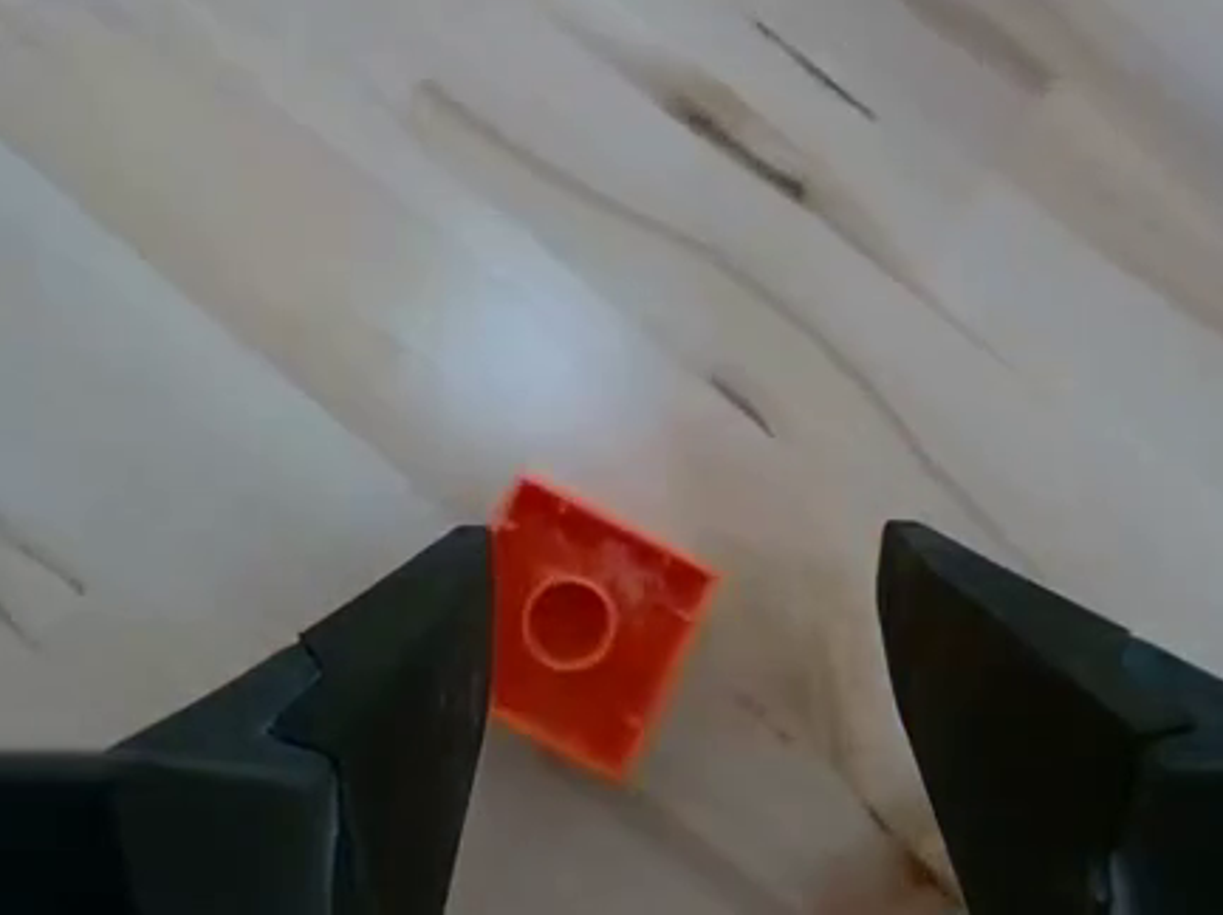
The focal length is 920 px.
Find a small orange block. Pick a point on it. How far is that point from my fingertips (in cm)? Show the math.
Where the fingertips would meet: pixel (685, 572), depth ≈ 10.9 cm
Small orange block: pixel (605, 594), depth ≈ 12.6 cm
Ahead = object depth - fingertip depth = 12.6 - 10.9 = 1.7 cm
Right of the fingertips ≈ -0.9 cm
Down from the fingertips ≈ 0.6 cm
Straight-line distance = sqrt(ahead^2 + right^2 + down^2) = sqrt(1.7^2 + (-0.9)^2 + 0.6^2) = 2.0 cm
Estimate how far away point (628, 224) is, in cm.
15.6
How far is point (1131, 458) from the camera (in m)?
0.16
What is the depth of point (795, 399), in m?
0.15
